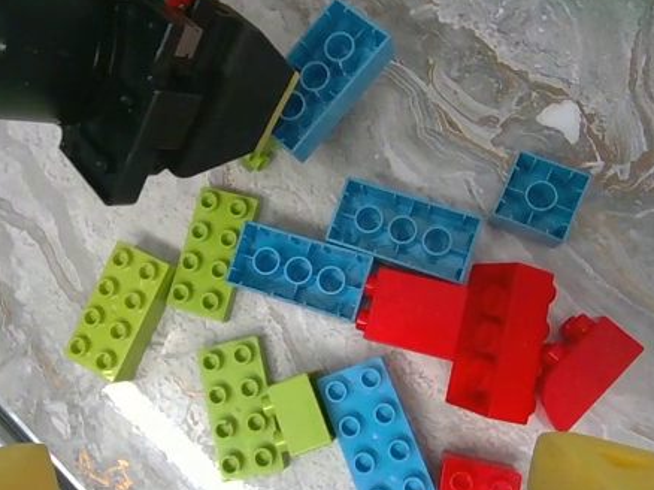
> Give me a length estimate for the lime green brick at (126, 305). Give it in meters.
The estimate for the length of the lime green brick at (126, 305) is 0.062 meters.
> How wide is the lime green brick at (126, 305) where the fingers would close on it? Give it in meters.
The real-world width of the lime green brick at (126, 305) is close to 0.036 meters.
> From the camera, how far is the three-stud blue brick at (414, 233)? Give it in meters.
The three-stud blue brick at (414, 233) sits 0.265 meters from the camera.
